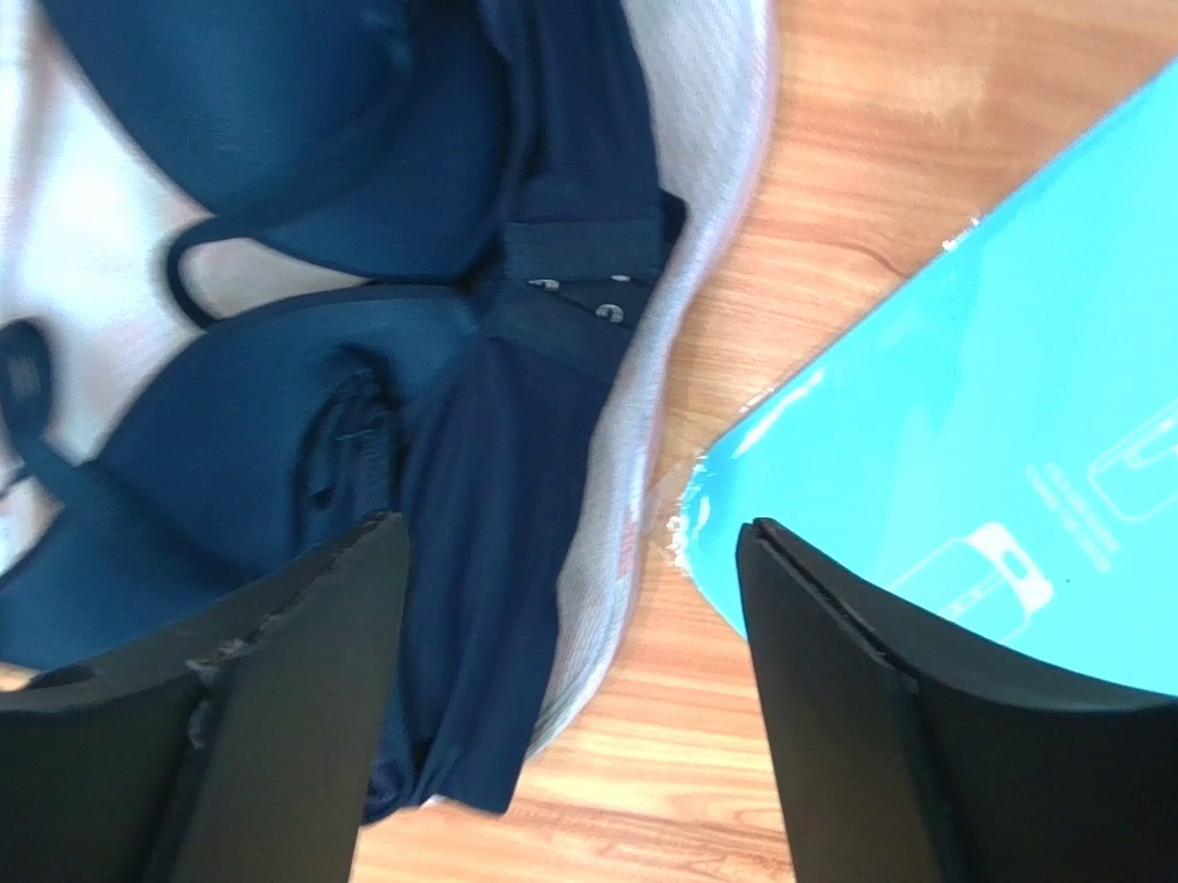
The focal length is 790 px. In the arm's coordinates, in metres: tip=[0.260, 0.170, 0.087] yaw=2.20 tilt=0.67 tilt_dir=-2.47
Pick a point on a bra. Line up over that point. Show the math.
Bra: at (296, 405)
Spot straight below the gripper: (579, 457)
Gap right in the picture ≈ -0.071 m
Gap up in the picture ≈ 0.015 m
Picture right, in the arm's axes = (cos(yaw), sin(yaw)) = (cos(2.20), sin(2.20)) = (-0.589, 0.808)
Picture up, in the arm's axes = (-sin(yaw), cos(yaw)) = (-0.808, -0.589)
Move = gap right × picture right + gap up × picture up = -0.071 × (-0.589, 0.808) + 0.015 × (-0.808, -0.589) = (0.030, -0.066) m
New position = tip + move = (0.260, 0.170) + (0.030, -0.066) = (0.290, 0.104) m
Length of the move = √(0.030² + (-0.066)²) = 0.072 m
Lined up already (within 0.02 m)? 0.072 ≥ 0.02, so no
